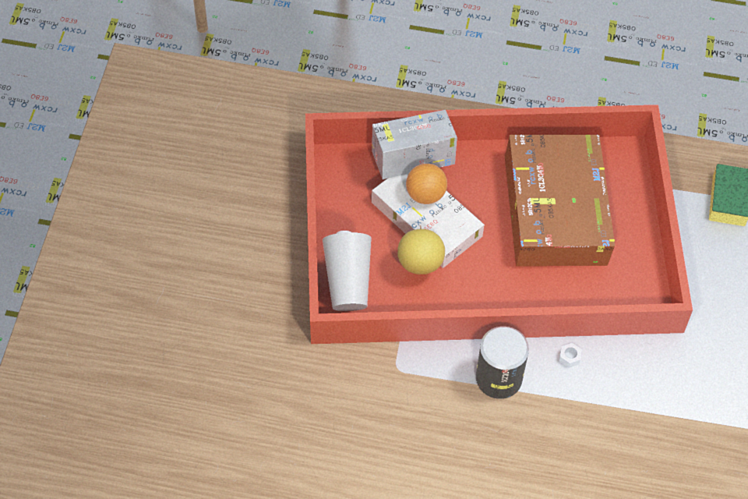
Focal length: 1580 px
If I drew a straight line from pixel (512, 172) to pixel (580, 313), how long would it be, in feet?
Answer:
0.9
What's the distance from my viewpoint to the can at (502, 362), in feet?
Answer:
7.8
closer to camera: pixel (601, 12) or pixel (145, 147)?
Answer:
pixel (145, 147)
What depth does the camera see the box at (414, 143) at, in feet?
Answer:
8.5
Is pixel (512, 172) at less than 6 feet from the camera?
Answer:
No
